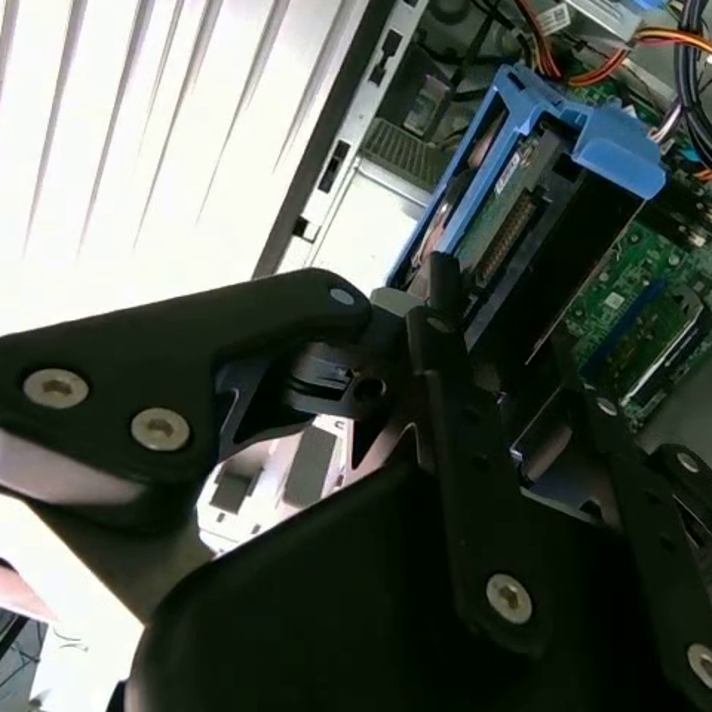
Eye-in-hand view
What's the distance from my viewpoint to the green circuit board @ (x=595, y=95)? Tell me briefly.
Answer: I'd estimate 404 millimeters.
